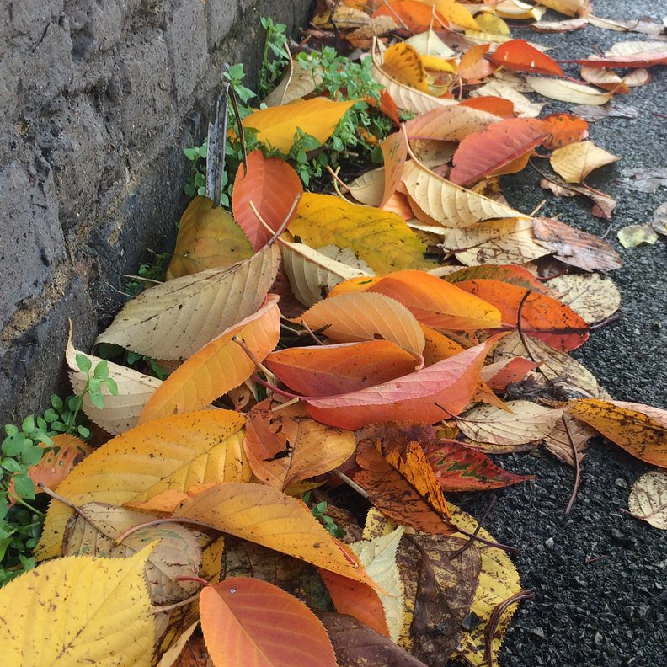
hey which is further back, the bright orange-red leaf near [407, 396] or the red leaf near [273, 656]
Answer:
the bright orange-red leaf
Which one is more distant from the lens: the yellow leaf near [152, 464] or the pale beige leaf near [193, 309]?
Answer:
the pale beige leaf
